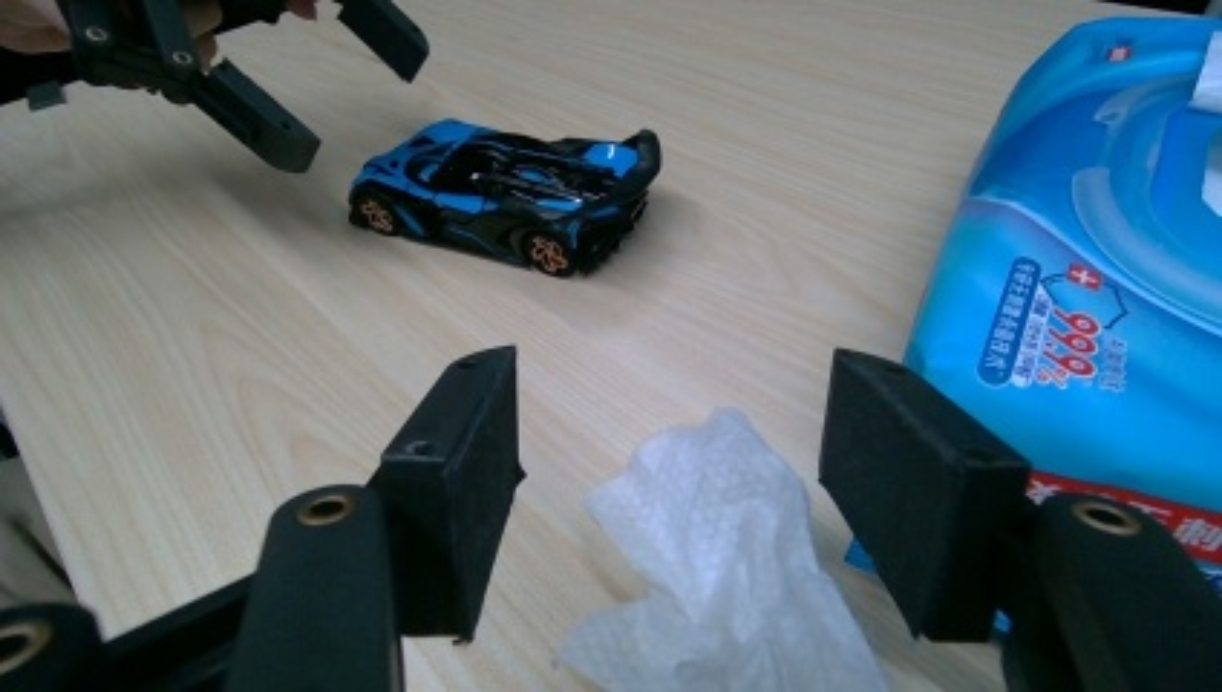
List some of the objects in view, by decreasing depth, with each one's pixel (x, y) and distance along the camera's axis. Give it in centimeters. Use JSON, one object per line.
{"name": "blue toy car", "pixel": [557, 209], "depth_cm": 24.5}
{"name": "white tissue", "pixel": [716, 523], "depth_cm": 15.8}
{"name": "blue wet wipes package", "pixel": [1073, 298], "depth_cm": 13.8}

